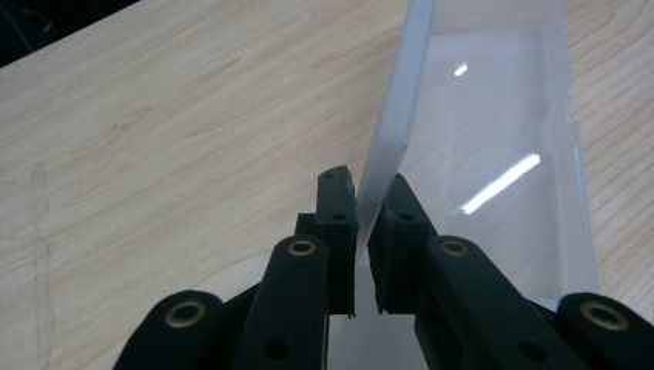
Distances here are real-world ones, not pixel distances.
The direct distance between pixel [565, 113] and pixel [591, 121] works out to 1.1 centimeters.
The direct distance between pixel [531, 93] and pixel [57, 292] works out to 26.2 centimeters.
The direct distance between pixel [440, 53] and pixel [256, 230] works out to 15.0 centimeters.
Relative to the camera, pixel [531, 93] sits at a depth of 17.1 centimeters.
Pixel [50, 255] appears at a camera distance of 18.3 centimeters.
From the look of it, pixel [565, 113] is 16.0 centimeters from the camera.
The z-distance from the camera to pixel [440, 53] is 20.2 centimeters.
